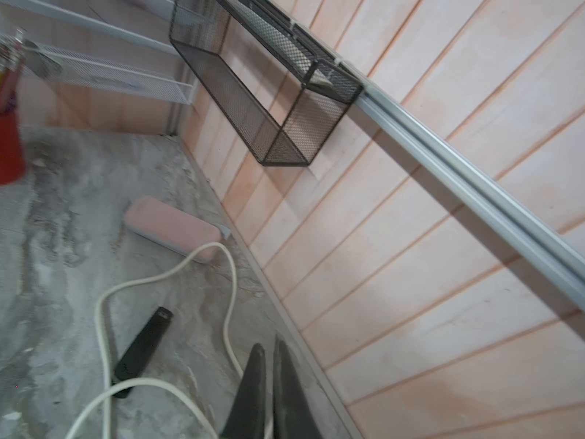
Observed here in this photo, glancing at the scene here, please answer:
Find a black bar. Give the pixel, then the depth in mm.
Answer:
[143, 349], 304 mm

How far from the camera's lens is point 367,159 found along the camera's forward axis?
39.8 centimetres

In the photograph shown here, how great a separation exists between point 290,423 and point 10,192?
56.0cm

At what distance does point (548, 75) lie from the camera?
26.9cm

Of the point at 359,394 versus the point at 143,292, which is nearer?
the point at 143,292

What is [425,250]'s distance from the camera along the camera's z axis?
0.363m

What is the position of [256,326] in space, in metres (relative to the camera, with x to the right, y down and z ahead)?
(-0.068, 0.182, 0.443)

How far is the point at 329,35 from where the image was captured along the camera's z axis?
406 mm

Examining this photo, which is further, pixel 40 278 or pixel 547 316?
pixel 40 278

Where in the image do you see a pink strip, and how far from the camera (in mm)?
(173, 228), 440 mm

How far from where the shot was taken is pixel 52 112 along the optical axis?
1.609ft

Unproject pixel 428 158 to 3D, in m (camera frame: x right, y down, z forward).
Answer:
(0.159, -0.068, 0.304)

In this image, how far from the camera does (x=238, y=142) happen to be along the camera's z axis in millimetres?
584

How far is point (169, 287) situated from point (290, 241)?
9.58 inches

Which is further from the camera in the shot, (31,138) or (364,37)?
(31,138)

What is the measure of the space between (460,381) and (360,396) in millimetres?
171

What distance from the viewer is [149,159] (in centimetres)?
56.9

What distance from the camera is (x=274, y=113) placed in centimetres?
49.6

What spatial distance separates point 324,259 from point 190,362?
0.895 ft
